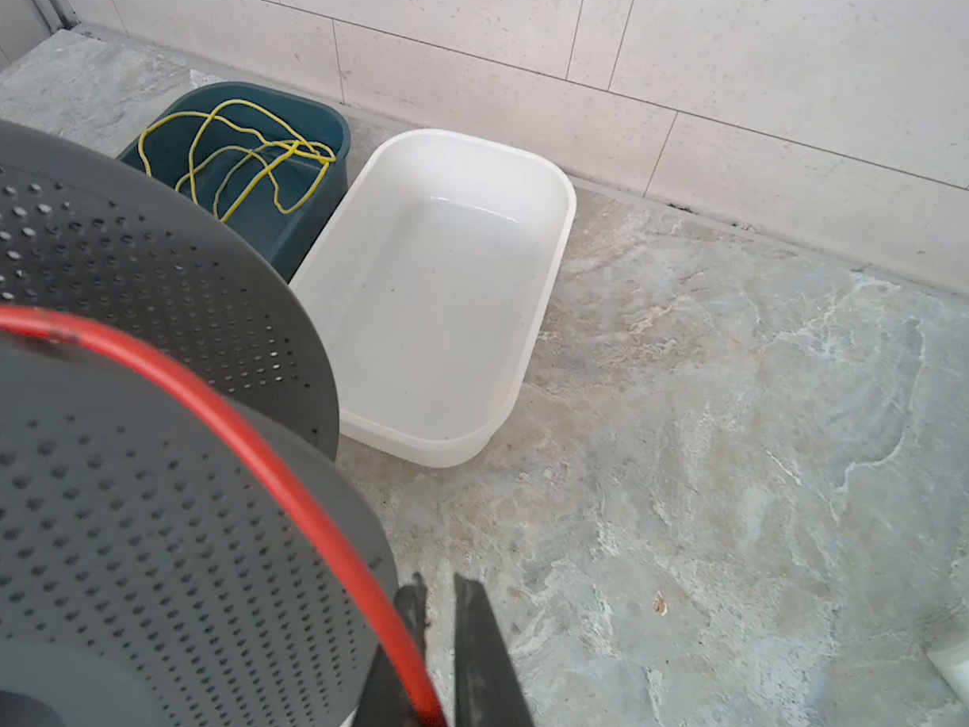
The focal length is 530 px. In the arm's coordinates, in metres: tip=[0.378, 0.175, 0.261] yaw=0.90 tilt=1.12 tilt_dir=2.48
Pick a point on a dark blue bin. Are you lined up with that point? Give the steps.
Dark blue bin: at (318, 123)
Spot straight below the gripper: (440, 704)
Gap right in the image ≈ -0.102 m
Gap up in the image ≈ 0.380 m
Image right, in the arm's axes = (cos(yaw), sin(yaw)) = (cos(0.90), sin(0.90)) = (0.622, 0.783)
Image up, in the arm's axes = (-sin(yaw), cos(yaw)) = (-0.783, 0.622)
Move = gap right · image right + gap up · image up = -0.102 · (0.622, 0.783) + 0.380 · (-0.783, 0.622) = (-0.361, 0.156) m
New position = tip + move = (0.378, 0.175) + (-0.361, 0.156) = (0.017, 0.331) m
Distance to move = √((-0.361)² + 0.156²) = 0.393 m
Lined up (within 0.02 m)? 0.393 ≥ 0.02, so no
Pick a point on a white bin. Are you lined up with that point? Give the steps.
White bin: at (423, 281)
Spot straight below the gripper: (440, 704)
Gap right in the image ≈ -0.012 m
Gap up in the image ≈ 0.263 m
Image right, in the arm's axes = (cos(yaw), sin(yaw)) = (cos(0.90), sin(0.90)) = (0.622, 0.783)
Image up, in the arm's axes = (-sin(yaw), cos(yaw)) = (-0.783, 0.622)
Move = gap right · image right + gap up · image up = -0.012 · (0.622, 0.783) + 0.263 · (-0.783, 0.622) = (-0.213, 0.154) m
New position = tip + move = (0.378, 0.175) + (-0.213, 0.154) = (0.165, 0.329) m
Distance to move = √((-0.213)² + 0.154²) = 0.263 m
Lined up (within 0.02 m)? 0.263 ≥ 0.02, so no
